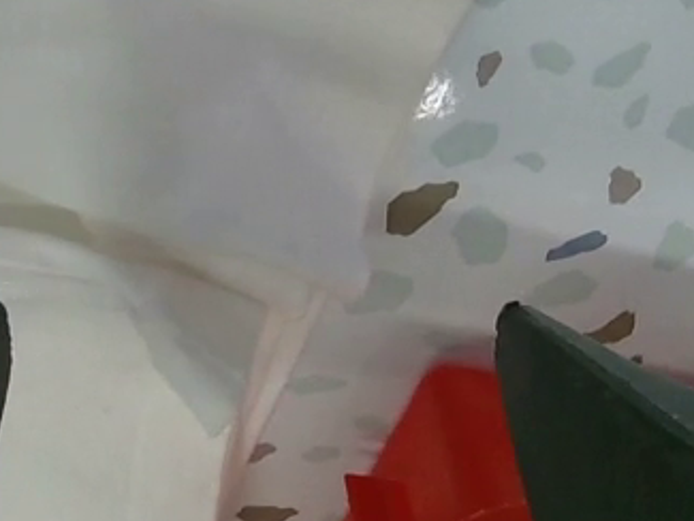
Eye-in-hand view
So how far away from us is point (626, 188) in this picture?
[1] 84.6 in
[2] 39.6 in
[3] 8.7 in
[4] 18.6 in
[3] 8.7 in
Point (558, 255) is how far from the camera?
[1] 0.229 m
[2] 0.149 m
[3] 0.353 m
[1] 0.229 m
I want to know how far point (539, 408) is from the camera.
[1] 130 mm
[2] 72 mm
[1] 130 mm
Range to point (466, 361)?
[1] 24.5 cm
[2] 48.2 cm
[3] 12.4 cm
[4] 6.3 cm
[1] 24.5 cm
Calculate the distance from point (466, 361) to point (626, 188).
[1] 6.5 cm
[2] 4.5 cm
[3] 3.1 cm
[1] 6.5 cm
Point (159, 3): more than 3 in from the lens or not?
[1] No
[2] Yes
[2] Yes
